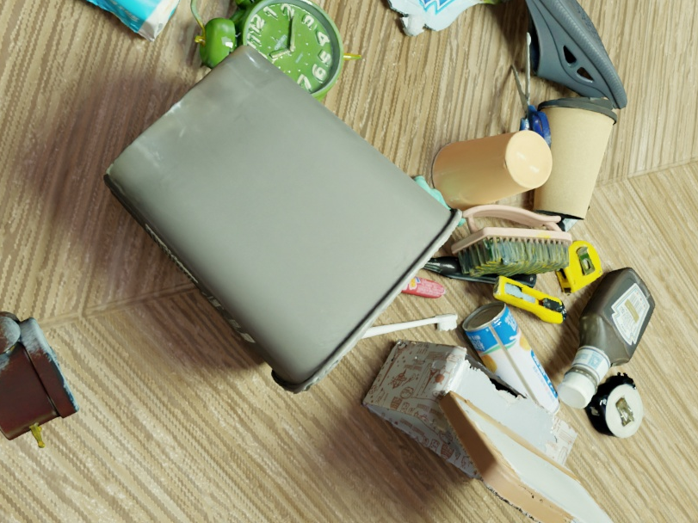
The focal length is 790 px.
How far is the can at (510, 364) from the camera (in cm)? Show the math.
Opposite edges: (487, 303), (552, 413)
True size across the line of sight ≈ 13.9 cm
Size in pixels = √((552 − 487)² + (413 − 303)²) = 128 px
Depth = focal length × true size ÷ size in pixels = 790 × 13.9 ÷ 128 = 85.8 cm
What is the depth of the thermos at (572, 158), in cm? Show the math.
Opposite edges: (578, 96), (572, 219)
True size across the line of sight ≈ 14.2 cm
Size in pixels = √((578 − 572)² + (219 − 96)²) = 123 px
Depth = focal length × true size ÷ size in pixels = 790 × 14.2 ÷ 123 = 91.2 cm
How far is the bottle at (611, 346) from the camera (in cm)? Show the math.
Opposite edges: (636, 272), (571, 407)
True size across the line of sight ≈ 17.3 cm
Size in pixels = √((636 − 571)² + (407 − 272)²) = 150 px
Depth = focal length × true size ÷ size in pixels = 790 × 17.3 ÷ 150 = 91.1 cm
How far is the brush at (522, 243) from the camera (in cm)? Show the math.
Opposite edges: (453, 244), (571, 244)
True size across the line of sight ≈ 12.8 cm
Size in pixels = 571 − 453 = 118 px
Depth = focal length × true size ÷ size in pixels = 790 × 12.8 ÷ 118 = 85.7 cm
